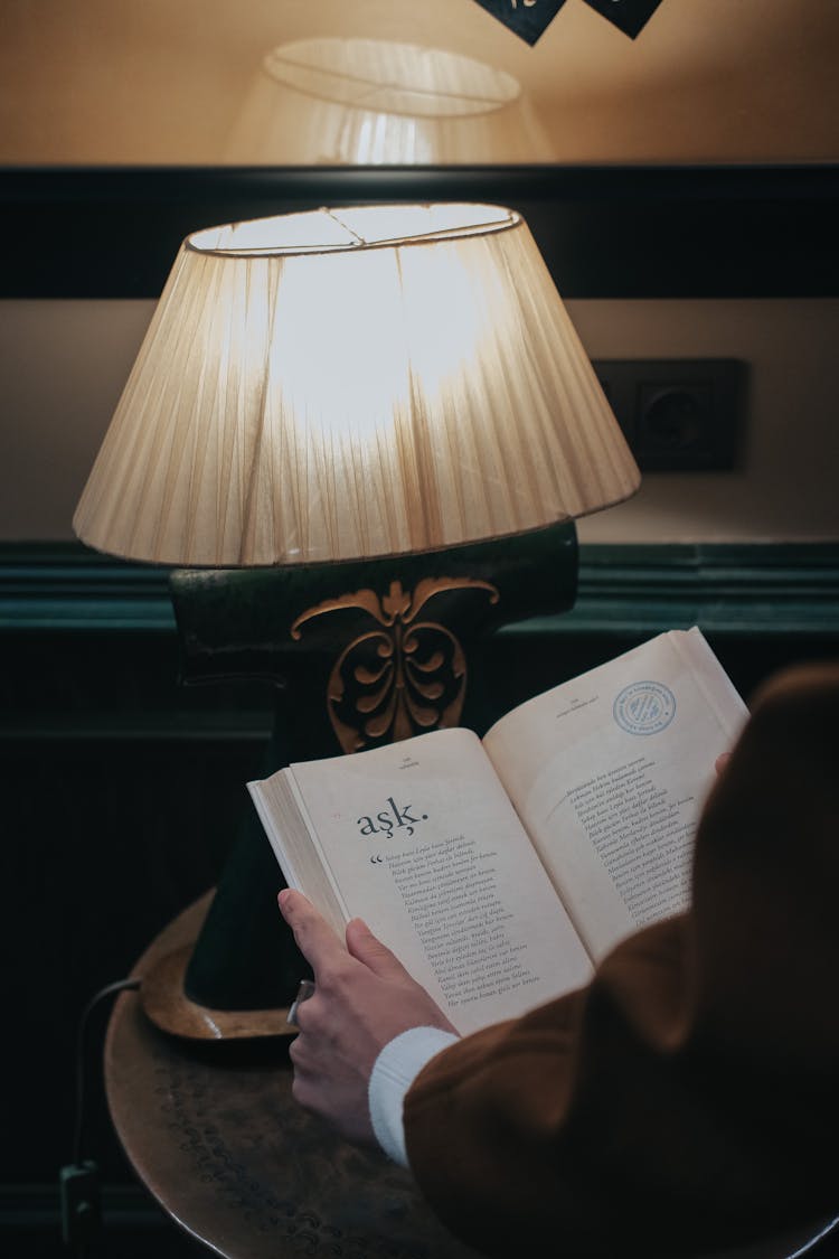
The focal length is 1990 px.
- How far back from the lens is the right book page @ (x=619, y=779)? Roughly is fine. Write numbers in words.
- one thousand one hundred forty-one millimetres
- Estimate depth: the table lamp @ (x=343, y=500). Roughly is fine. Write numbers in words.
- one thousand eighty-eight millimetres
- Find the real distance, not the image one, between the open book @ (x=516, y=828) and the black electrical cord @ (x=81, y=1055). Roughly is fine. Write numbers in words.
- four hundred eleven millimetres
